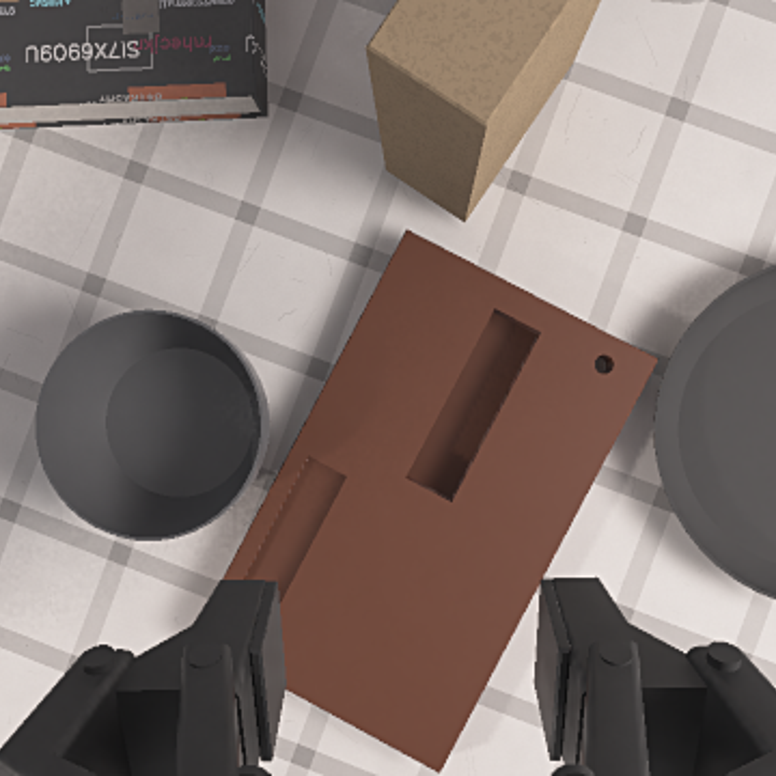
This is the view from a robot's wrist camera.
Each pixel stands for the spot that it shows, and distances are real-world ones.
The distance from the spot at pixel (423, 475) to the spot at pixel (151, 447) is 11.0 cm.
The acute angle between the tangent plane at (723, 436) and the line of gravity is 90 degrees.
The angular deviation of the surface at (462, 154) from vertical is 0 degrees.
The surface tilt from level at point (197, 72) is 0 degrees.
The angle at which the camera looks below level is 87 degrees.
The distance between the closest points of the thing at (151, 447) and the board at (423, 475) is 0.9 cm.
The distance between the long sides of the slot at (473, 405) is 2.0 cm.
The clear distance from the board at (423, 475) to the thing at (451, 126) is 1.5 cm.
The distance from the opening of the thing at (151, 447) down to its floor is 3.6 cm.
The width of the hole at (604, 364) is 0.8 cm.
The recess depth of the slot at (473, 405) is 1.2 cm.
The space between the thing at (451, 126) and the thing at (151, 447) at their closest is 9.1 cm.
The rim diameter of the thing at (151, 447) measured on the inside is 8.1 cm.
